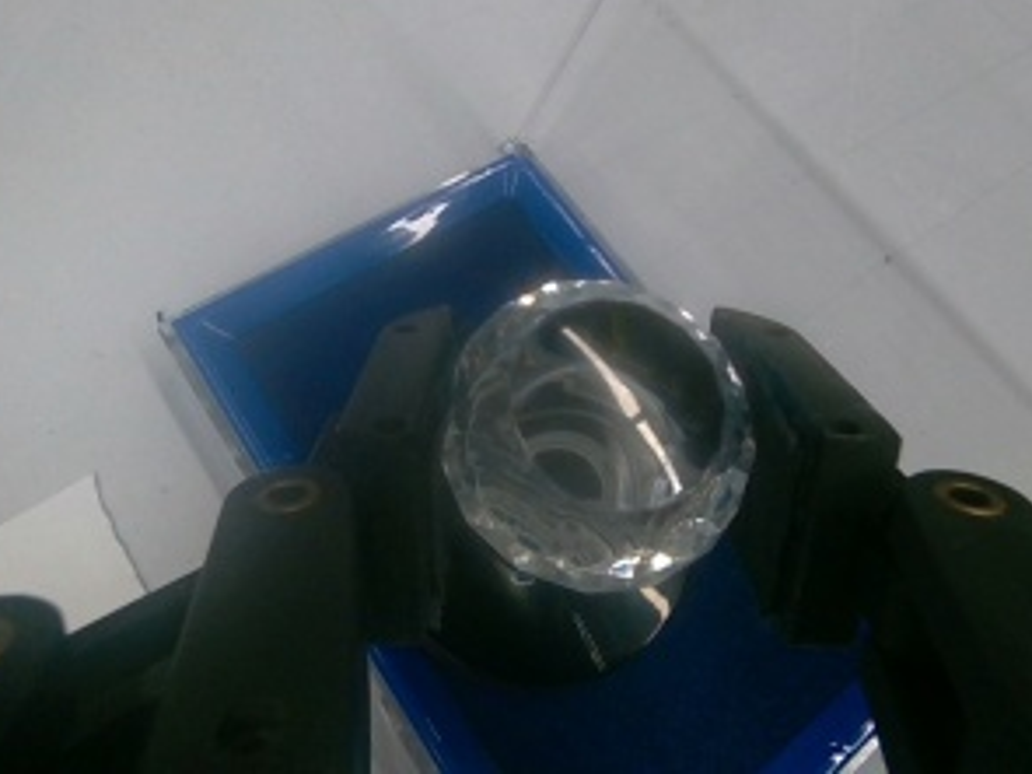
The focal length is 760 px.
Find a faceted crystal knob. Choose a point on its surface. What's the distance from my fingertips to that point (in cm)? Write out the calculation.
Where the fingertips would meet: pixel (579, 397), depth ≈ 11.2 cm
Faceted crystal knob: pixel (596, 432), depth ≈ 8.9 cm
Forward = object depth - fingertip depth = 8.9 - 11.2 = -2.3 cm
Right of the fingertips ≈ 0.0 cm
Down from the fingertips ≈ 0.3 cm
Total distance = sqrt(forward^2 + right^2 + down^2) = sqrt((-2.3)^2 + 0.0^2 + 0.3^2) = 2.3 cm
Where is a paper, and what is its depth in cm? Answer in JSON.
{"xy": [50, 555], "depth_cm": 14.0}
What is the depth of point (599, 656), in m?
0.117
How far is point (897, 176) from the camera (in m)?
0.206
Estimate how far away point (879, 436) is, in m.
0.075
